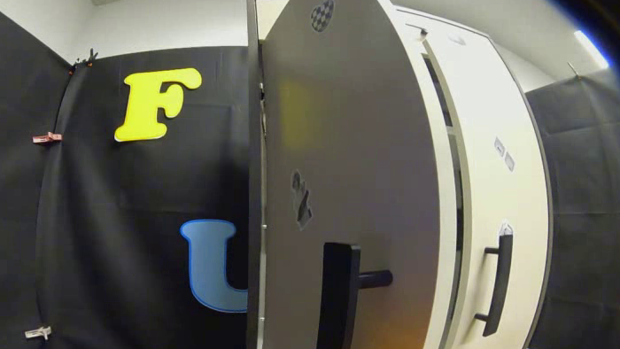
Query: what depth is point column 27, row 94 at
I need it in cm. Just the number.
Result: 56.4
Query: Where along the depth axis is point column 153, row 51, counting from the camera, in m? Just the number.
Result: 0.972
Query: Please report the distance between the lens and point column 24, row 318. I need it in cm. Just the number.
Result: 38.1
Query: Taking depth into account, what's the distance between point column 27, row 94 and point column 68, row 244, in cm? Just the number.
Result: 62.9
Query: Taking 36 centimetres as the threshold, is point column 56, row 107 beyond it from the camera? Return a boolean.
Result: True
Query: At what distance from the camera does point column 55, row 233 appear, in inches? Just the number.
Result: 23.4
